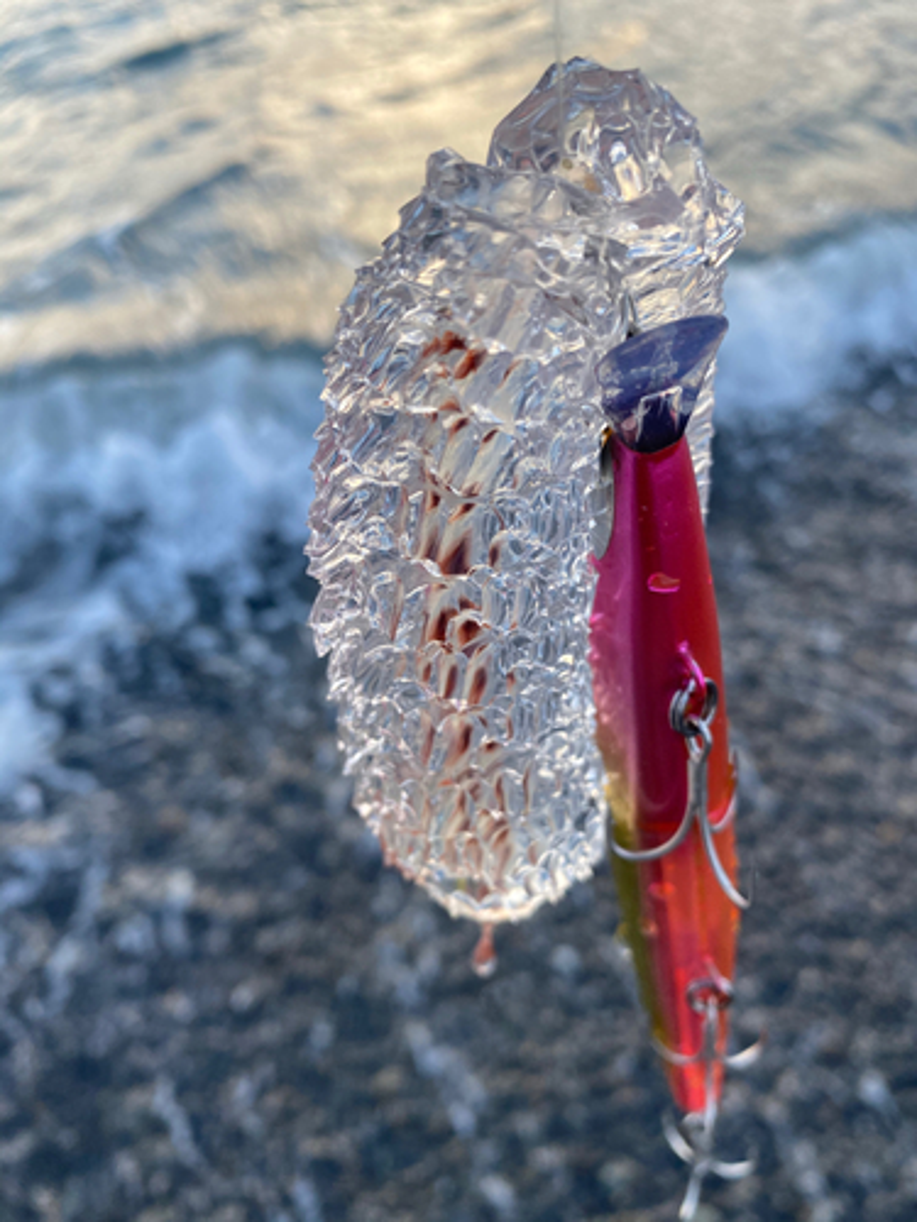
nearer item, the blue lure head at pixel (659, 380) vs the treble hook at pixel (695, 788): The blue lure head.
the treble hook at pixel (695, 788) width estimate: 1.7 cm.
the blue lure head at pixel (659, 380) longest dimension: 1.7 cm.
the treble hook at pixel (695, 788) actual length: 3.1 cm.
